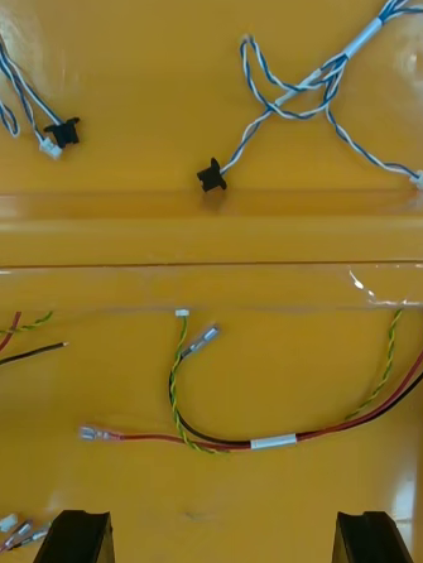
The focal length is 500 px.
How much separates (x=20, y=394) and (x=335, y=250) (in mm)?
169

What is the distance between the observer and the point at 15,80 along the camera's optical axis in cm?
20.9

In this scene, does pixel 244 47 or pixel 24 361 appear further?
pixel 24 361

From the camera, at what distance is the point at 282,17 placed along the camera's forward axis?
204 millimetres

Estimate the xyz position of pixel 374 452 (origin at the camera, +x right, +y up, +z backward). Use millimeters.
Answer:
(84, -88, -252)

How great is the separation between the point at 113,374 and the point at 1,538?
0.111m

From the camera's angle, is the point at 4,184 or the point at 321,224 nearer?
the point at 321,224

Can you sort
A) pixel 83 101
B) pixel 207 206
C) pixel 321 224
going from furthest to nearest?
pixel 83 101 > pixel 207 206 > pixel 321 224

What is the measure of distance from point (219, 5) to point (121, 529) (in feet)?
0.838

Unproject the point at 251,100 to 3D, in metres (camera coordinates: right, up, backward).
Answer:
(0.017, 0.077, -0.212)

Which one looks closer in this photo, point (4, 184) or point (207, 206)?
point (207, 206)

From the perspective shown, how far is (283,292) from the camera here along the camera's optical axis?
166mm

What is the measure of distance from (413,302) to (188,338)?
0.107m

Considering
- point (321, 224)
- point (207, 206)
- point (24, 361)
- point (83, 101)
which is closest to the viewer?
point (321, 224)

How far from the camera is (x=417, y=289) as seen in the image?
166mm

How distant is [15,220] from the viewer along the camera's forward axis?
0.544 ft

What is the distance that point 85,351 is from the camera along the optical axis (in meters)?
0.238

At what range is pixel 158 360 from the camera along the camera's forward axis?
0.786ft

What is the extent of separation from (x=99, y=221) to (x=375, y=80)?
13.4 centimetres

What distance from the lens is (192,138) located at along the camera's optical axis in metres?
0.215

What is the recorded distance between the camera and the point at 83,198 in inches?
8.55

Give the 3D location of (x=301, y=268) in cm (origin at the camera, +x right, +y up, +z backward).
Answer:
(3.0, 0.4, -16.5)

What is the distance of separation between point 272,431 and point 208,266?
120 mm
